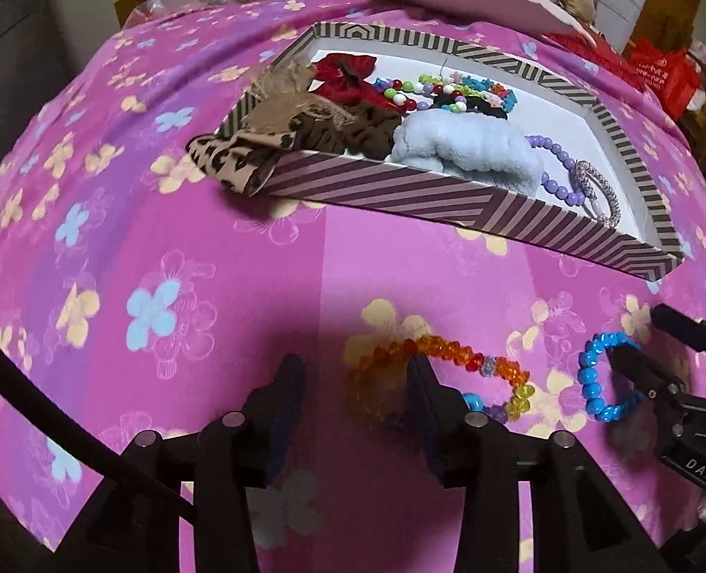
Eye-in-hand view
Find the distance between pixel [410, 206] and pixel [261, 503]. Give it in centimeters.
15.9cm
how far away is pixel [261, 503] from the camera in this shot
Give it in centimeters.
10.1cm
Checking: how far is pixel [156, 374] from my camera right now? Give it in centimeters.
12.1cm
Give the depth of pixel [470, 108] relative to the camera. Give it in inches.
8.0in
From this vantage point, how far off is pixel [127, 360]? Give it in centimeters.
12.1cm
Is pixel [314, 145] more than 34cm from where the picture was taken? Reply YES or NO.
NO
